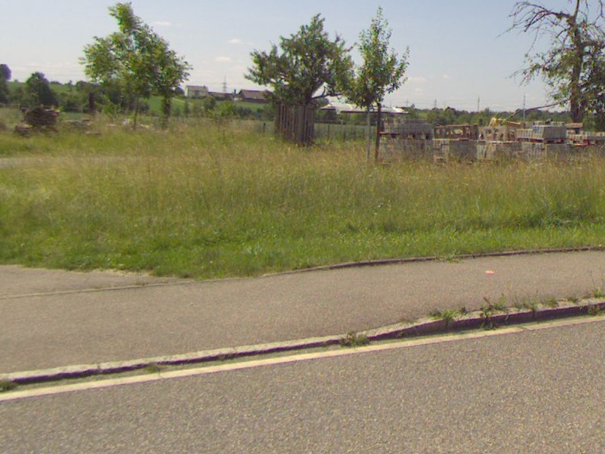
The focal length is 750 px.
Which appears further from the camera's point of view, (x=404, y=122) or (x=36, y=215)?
(x=404, y=122)

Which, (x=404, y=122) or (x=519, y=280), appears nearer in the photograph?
(x=519, y=280)

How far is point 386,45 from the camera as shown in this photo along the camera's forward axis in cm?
1645

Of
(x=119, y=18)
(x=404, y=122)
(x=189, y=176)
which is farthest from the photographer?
(x=119, y=18)

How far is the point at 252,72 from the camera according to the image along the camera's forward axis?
98.0 ft

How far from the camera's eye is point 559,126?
734 inches

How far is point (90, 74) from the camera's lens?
34.5 meters

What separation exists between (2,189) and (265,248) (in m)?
6.04

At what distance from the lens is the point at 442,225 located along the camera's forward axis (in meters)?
9.12

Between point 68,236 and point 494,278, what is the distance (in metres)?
4.46

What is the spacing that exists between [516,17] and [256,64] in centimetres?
1017

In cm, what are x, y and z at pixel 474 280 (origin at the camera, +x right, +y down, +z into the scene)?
(156, 48, 681)

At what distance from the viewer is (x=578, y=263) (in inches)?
296

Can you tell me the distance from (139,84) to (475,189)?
24.6 meters

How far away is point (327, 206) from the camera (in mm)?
9940

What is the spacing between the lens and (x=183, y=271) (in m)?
7.25

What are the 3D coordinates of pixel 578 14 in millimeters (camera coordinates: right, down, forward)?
(8838, -6528, 22859)

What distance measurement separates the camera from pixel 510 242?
8313mm

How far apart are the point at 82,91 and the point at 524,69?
1671cm

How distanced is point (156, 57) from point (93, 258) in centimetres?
2552

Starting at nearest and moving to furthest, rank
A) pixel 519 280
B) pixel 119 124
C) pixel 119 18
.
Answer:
pixel 519 280 < pixel 119 124 < pixel 119 18

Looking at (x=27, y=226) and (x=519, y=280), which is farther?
(x=27, y=226)

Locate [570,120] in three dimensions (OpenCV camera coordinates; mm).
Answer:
(7824, -2942, 21074)
